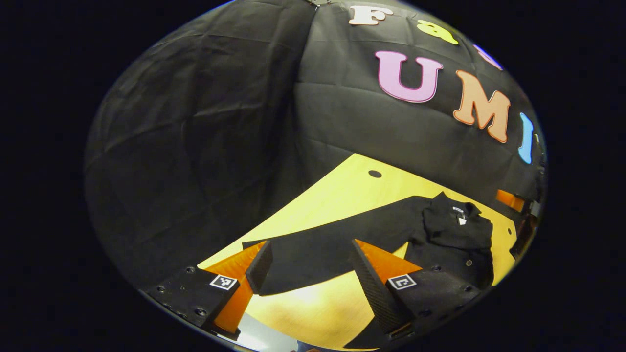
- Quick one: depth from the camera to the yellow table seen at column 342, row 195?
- approximately 15.7in
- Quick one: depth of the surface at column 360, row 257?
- approximately 4.1in
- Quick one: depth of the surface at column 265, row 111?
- approximately 23.0in
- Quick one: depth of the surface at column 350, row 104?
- approximately 24.8in
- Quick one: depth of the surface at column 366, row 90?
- approximately 22.3in
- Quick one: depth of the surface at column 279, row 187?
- approximately 33.8in
